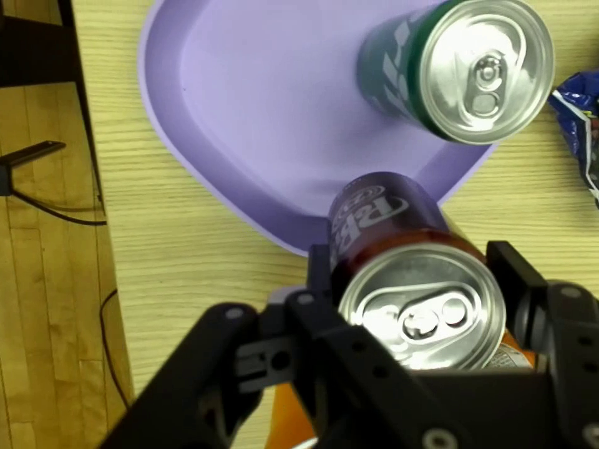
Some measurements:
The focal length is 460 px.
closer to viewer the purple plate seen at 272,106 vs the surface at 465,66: The surface at 465,66
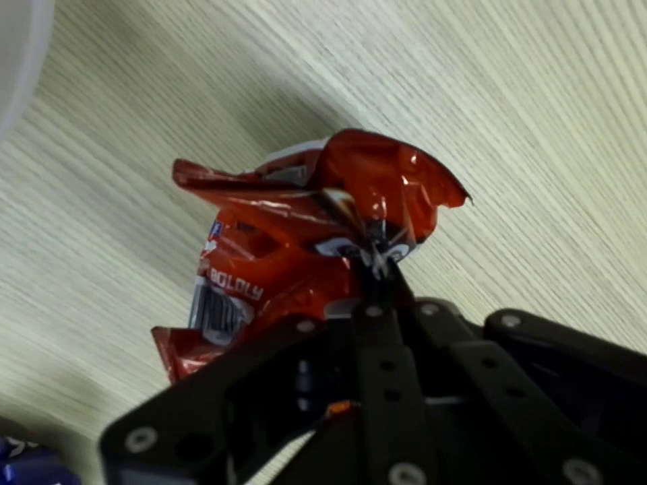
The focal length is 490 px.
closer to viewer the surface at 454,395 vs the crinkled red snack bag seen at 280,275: The surface at 454,395
